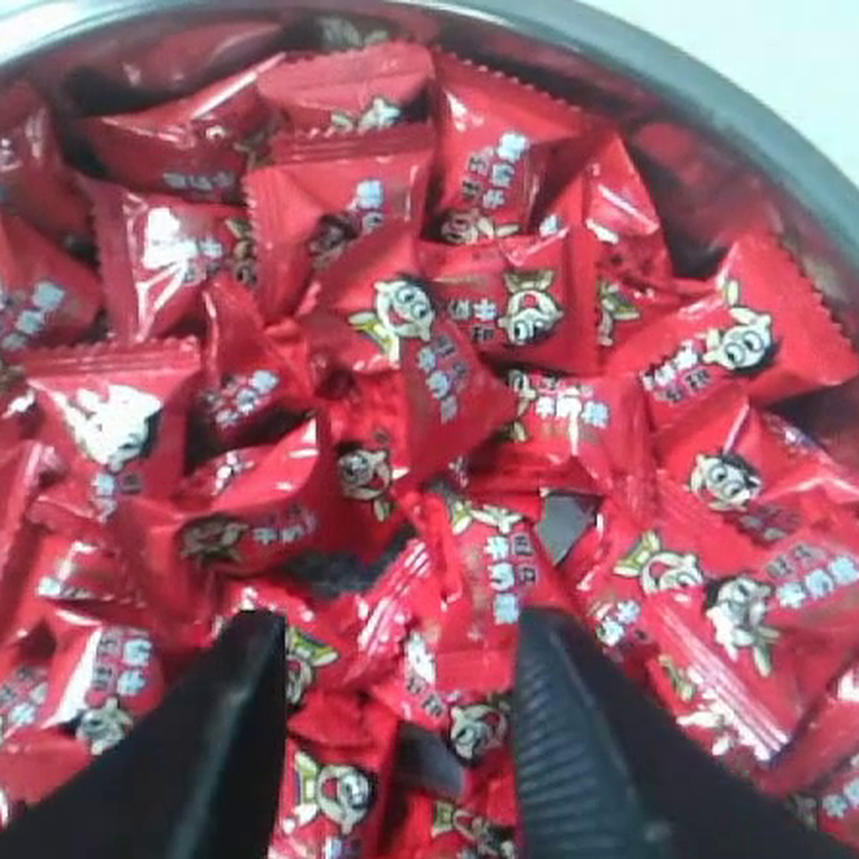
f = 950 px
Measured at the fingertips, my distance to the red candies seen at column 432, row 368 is six centimetres.
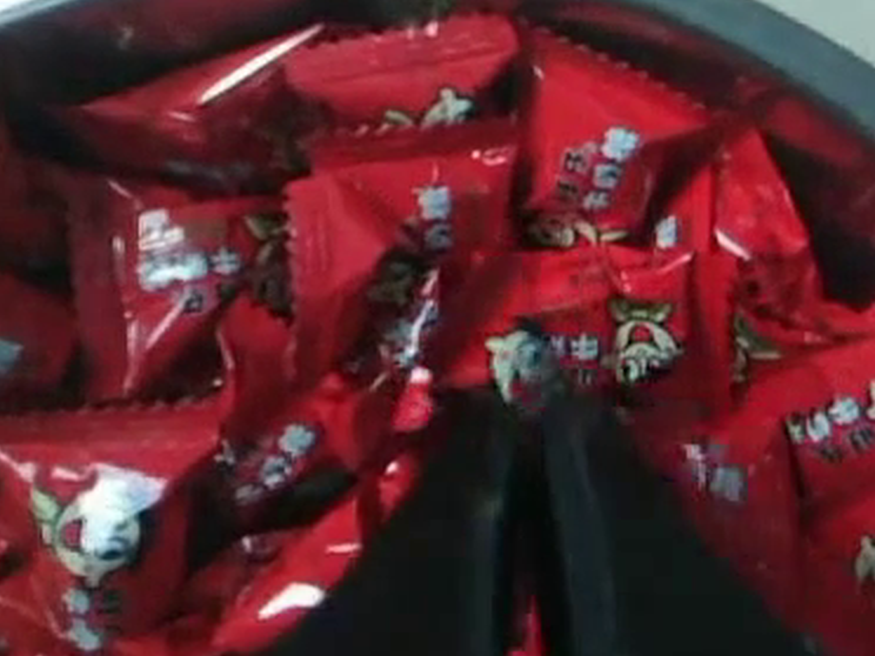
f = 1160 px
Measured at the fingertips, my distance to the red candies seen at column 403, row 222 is five centimetres.
